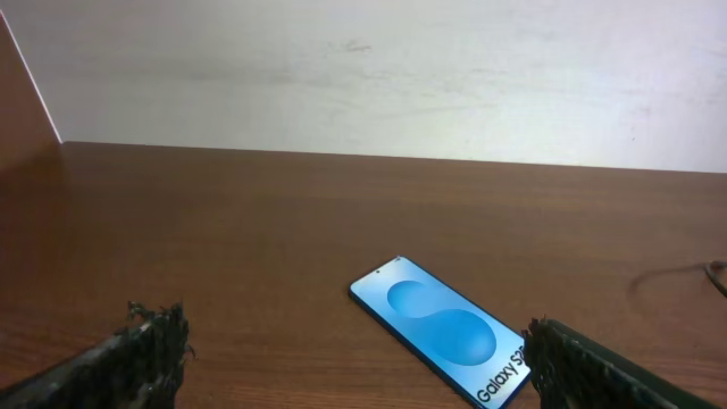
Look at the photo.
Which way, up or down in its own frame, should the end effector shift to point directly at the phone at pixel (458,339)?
Down
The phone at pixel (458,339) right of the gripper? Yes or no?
Yes
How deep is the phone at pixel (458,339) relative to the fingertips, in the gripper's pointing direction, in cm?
About 15 cm
